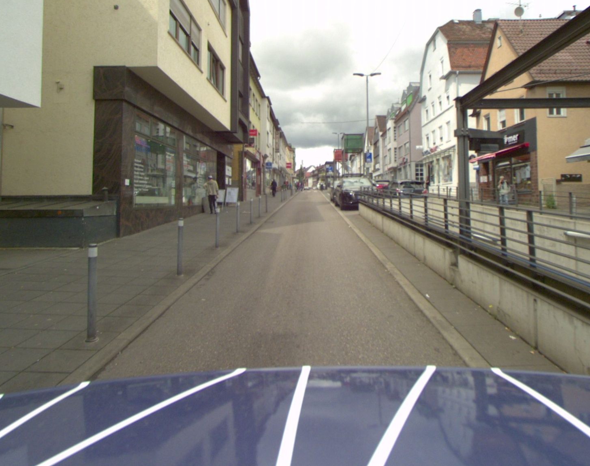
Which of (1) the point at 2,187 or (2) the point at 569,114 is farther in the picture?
(1) the point at 2,187

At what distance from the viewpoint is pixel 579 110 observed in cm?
460

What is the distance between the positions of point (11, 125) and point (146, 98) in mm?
3321

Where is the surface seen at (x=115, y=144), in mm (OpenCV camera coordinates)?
(-4522, -2258, 9264)

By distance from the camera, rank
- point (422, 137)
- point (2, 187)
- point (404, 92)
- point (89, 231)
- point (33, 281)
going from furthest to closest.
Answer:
point (404, 92) > point (422, 137) > point (2, 187) > point (89, 231) > point (33, 281)

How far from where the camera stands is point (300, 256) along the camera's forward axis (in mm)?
8305

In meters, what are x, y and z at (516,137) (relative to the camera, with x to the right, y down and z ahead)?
(12.98, -5.52, 20.54)

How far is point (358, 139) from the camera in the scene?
110 ft

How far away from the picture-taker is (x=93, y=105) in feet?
30.3

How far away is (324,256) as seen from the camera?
325 inches

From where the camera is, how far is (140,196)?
43.3ft

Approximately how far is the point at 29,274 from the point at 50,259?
118cm

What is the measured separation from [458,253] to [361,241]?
4.74 m

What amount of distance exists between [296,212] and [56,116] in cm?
1146

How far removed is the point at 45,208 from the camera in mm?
9493

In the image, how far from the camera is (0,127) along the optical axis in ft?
30.4

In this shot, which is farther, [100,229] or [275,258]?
[100,229]

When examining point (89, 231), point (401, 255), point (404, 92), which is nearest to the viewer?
point (401, 255)

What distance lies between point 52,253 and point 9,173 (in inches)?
124

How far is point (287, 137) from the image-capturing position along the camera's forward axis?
64793 millimetres

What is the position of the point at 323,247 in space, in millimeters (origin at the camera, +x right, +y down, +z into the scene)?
(728, 331, 9065)

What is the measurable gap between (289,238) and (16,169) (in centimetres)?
723
